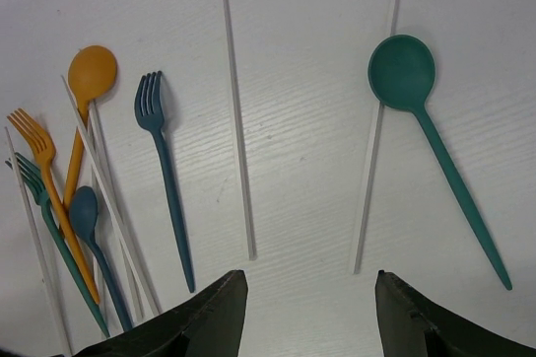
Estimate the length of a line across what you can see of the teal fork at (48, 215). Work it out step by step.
Actual size ≈ 15.2 cm
Opposite edges: (23, 156), (90, 312)
Apparent size = √((90 - 23)² + (312 - 156)²) = 170 px
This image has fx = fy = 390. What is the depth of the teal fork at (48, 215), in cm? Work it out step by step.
Depth = focal length × actual size / apparent size = 390 × 15.2 / 170 = 34.9 cm
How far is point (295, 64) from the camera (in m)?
0.273
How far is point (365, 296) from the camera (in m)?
0.277
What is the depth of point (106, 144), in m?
0.322
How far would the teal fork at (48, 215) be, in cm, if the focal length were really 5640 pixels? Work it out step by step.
Depth = focal length × actual size / apparent size = 5640 × 15.2 / 170 = 504.3 cm
